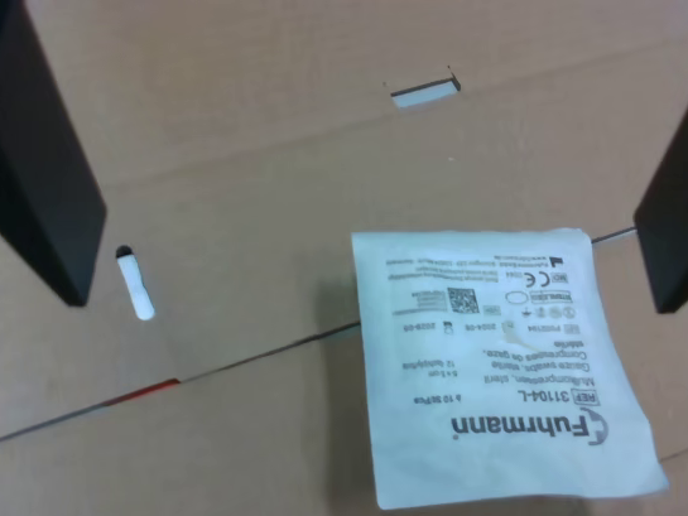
> What is the distance between the camera and the cotton packet?
201 mm
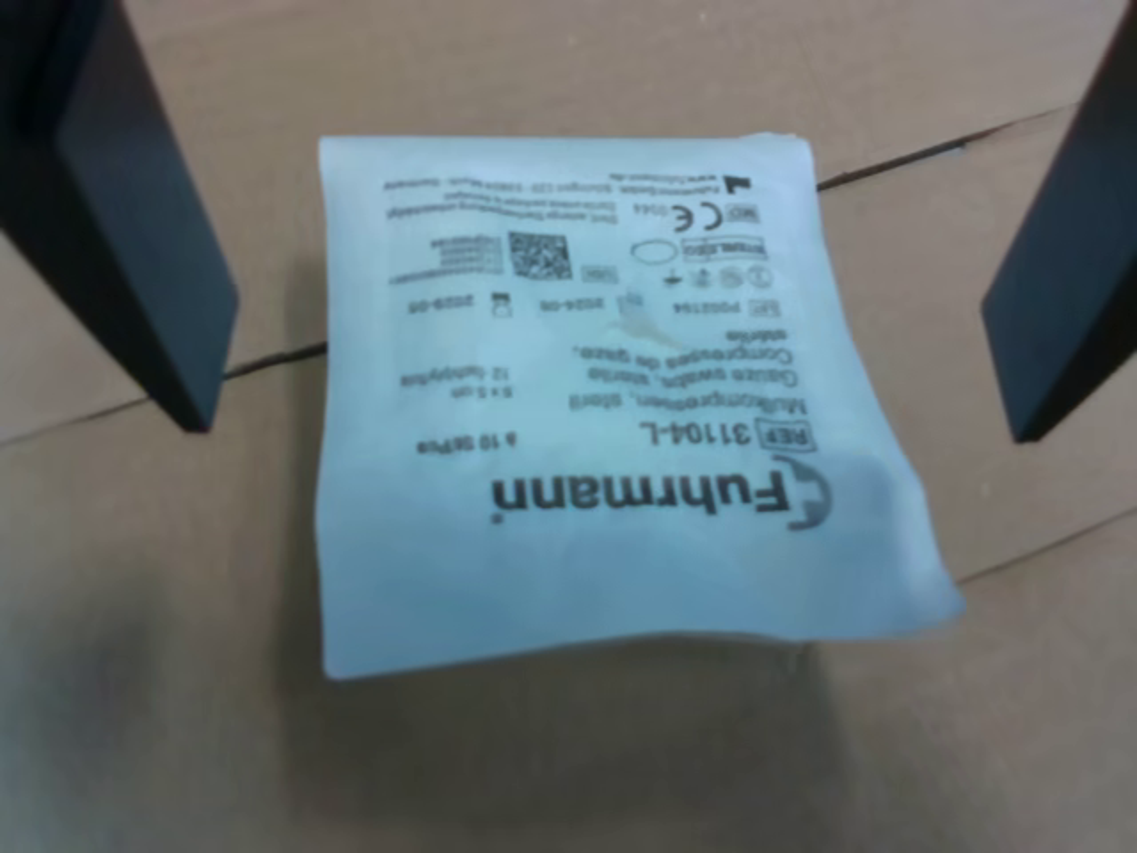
> What is the distance between the camera and the packet?
134 mm
